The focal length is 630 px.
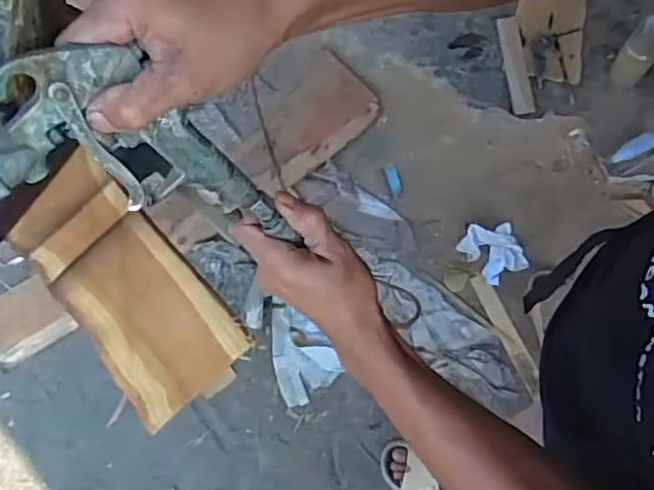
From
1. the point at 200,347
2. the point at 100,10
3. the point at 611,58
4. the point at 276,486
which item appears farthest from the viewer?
the point at 611,58

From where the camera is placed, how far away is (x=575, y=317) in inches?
21.40

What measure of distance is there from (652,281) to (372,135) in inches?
50.65

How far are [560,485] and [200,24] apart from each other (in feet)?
1.28

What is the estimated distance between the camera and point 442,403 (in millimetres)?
452

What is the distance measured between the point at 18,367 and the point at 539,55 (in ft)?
4.75

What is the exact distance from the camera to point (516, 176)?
1517 millimetres

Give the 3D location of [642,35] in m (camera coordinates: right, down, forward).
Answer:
(0.681, -0.452, 1.367)

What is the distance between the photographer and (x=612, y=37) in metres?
1.50

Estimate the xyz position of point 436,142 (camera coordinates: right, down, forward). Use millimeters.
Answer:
(274, -256, 1575)

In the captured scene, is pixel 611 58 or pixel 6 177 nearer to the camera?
pixel 6 177

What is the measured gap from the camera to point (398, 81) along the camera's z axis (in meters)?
1.57

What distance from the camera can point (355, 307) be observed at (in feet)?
1.50

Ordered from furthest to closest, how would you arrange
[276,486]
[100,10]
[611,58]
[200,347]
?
[611,58]
[276,486]
[200,347]
[100,10]

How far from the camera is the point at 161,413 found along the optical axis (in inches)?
27.90

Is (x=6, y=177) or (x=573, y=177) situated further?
(x=573, y=177)

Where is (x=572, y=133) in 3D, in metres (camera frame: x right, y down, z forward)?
(0.575, -0.262, 1.481)

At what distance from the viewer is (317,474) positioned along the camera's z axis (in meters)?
1.38

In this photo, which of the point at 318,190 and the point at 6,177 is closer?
the point at 6,177

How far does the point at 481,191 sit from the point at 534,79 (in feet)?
0.94

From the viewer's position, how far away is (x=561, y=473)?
45.9cm

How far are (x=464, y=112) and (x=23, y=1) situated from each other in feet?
4.40

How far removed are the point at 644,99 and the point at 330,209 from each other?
77.3 cm
